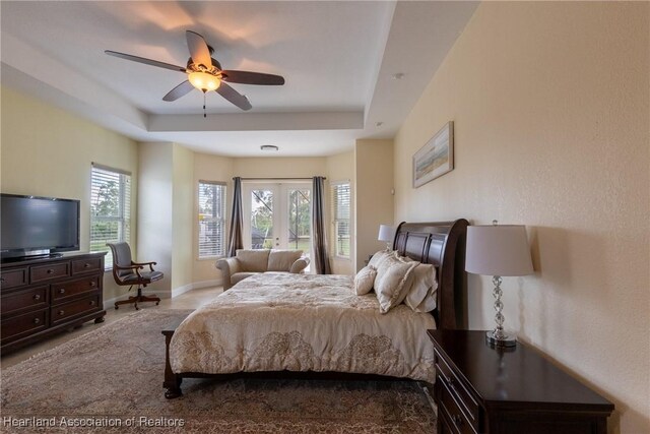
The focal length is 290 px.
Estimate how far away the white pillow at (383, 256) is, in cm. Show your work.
Edges: (368, 266), (394, 250)
True span ≈ 33.0 cm
Span in the image = √((394 - 368)² + (266 - 250)²) = 31 px
Distance = focal length × true span / span in the image = 290 × 33.0 / 31 = 308.7 cm
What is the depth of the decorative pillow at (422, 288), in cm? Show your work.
Edges: (420, 263), (420, 312)
True span ≈ 37.2 cm
Span in the image = 312 - 263 = 49 px
Distance = focal length × true span / span in the image = 290 × 37.2 / 49 = 220.2 cm
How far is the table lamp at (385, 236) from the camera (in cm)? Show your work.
Edges: (387, 224), (387, 248)
True span ≈ 34.0 cm
Span in the image = 248 - 224 = 24 px
Distance = focal length × true span / span in the image = 290 × 34.0 / 24 = 410.8 cm
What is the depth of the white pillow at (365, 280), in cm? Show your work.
Edges: (368, 265), (361, 295)
True span ≈ 29.7 cm
Span in the image = √((368 - 361)² + (295 - 265)²) = 31 px
Distance = focal length × true span / span in the image = 290 × 29.7 / 31 = 277.8 cm
